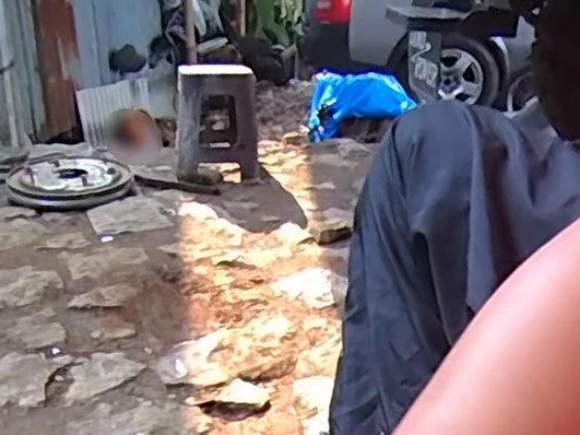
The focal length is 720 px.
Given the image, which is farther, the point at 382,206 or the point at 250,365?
the point at 250,365

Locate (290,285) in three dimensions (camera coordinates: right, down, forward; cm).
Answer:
(0.0, 13.0, 137.3)

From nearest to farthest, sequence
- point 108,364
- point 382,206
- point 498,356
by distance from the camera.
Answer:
point 498,356, point 382,206, point 108,364

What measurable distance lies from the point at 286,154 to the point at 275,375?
1285 mm

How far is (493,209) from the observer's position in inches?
19.03

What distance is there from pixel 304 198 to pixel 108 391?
0.991 meters

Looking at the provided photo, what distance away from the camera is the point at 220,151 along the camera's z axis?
196.0 cm

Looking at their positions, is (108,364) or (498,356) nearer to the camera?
(498,356)

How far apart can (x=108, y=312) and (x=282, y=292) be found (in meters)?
0.323

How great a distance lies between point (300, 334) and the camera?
120.6cm

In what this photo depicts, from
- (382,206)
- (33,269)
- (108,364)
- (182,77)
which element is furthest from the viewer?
(182,77)

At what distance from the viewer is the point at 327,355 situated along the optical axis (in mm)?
1149

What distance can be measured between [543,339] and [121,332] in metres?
0.963

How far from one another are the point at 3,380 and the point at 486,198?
0.791 m

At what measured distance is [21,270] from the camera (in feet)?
4.403

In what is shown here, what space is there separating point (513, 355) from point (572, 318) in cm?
2.8

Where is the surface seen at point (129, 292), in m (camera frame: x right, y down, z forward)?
(-0.298, 0.139, 1.326)

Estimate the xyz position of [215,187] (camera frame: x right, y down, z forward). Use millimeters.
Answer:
(-194, -78, 1873)

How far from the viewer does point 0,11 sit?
2.462 meters

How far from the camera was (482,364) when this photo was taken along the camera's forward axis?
1.008 feet

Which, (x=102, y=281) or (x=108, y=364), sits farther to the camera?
(x=102, y=281)

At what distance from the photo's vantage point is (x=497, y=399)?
0.973ft

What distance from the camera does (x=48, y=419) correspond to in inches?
37.45
